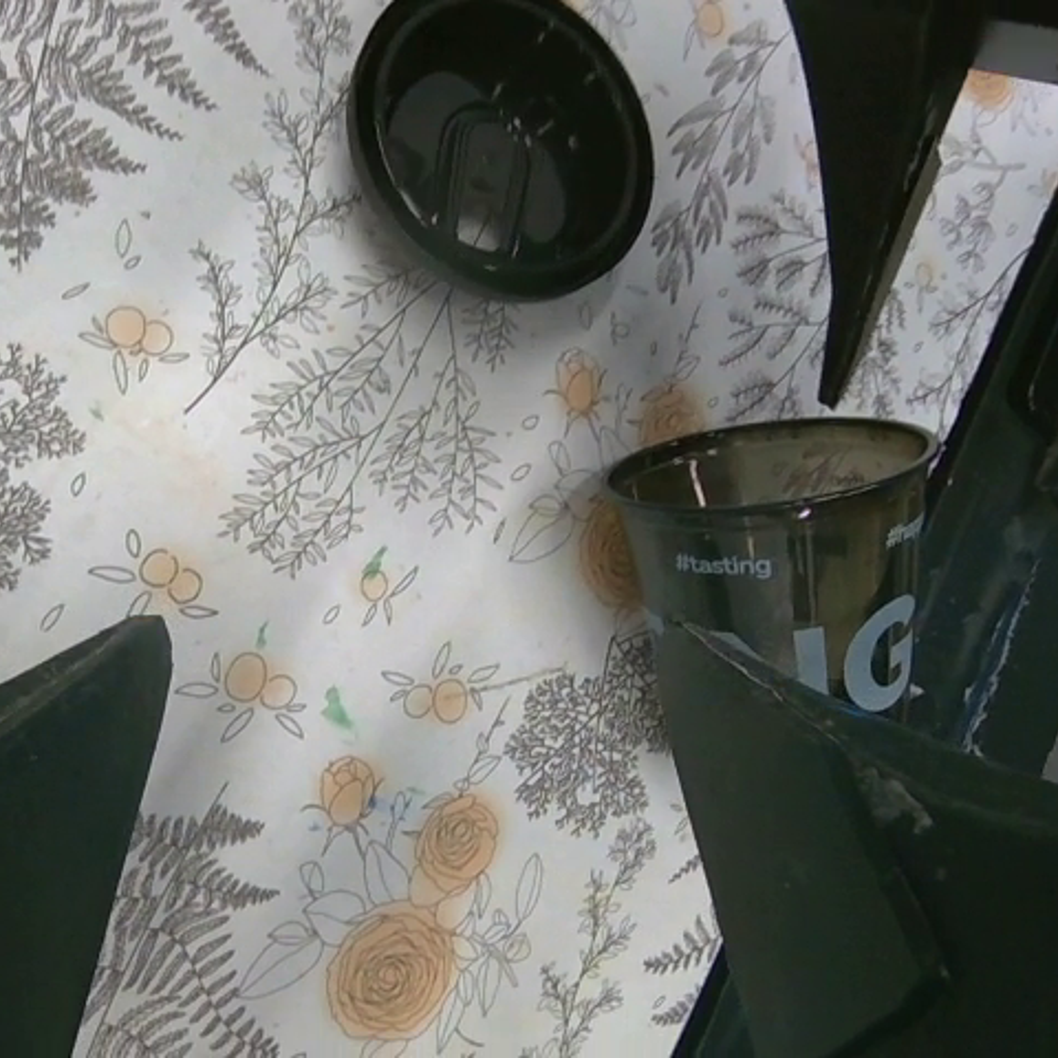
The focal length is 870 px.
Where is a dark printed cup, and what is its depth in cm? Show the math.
Pixel: (774, 530)
Opposite edges: (629, 539), (916, 571)
Size in pixels = √((916 − 629)² + (571 − 539)²) = 289 px
Physical size ≈ 7.2 cm
Depth = focal length × physical size / size in pixels = 870 × 7.2 / 289 = 21.7 cm
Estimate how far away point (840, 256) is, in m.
0.182
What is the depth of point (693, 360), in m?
0.287
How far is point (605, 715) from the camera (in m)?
0.276
